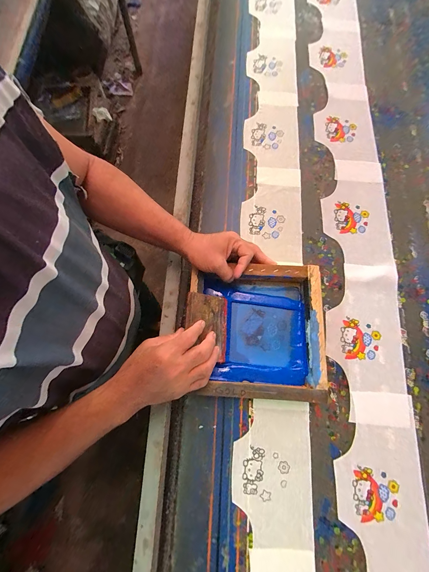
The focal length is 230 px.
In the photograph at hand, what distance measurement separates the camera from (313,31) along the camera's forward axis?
68.9 cm

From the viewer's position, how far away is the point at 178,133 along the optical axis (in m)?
2.04

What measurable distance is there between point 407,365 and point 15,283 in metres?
0.65

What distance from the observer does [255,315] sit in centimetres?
48.0

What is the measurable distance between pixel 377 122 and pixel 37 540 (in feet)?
6.92

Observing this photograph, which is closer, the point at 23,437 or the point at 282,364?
the point at 23,437

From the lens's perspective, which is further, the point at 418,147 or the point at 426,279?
the point at 418,147

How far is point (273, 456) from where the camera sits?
1.367 ft

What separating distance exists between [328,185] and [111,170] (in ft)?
1.57

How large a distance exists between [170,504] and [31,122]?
0.66m

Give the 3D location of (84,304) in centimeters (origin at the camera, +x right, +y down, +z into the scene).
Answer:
(-18.0, 2.6, 32.5)

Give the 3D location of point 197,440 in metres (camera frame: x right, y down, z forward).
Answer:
(-0.030, 0.279, 0.426)

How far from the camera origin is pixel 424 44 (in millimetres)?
683

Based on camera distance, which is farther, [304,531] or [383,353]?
[383,353]

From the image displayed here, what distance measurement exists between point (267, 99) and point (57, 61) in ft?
4.96

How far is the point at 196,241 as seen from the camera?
0.43 m

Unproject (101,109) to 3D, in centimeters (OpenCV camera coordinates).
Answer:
(-69.2, -108.2, 143.8)

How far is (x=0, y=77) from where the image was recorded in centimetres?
23.6

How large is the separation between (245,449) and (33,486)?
31.0 centimetres

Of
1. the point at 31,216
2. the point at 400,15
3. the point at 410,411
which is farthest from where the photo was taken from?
the point at 400,15

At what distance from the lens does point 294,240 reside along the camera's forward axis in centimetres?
52.3

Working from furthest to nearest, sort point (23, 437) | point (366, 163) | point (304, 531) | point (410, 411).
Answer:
point (366, 163), point (410, 411), point (304, 531), point (23, 437)

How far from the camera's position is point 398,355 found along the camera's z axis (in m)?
0.47
